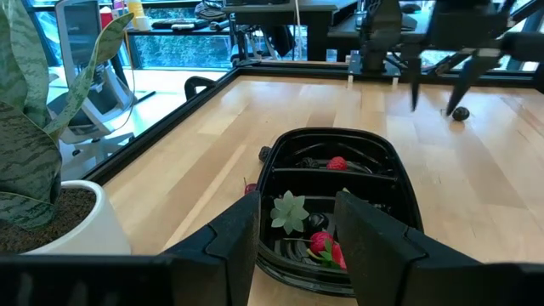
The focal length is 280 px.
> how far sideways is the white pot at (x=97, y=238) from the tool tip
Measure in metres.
left 0.155 m
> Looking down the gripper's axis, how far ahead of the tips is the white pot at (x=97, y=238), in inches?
3.5 in
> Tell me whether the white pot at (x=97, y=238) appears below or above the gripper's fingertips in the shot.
below
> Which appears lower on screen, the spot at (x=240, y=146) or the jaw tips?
the jaw tips
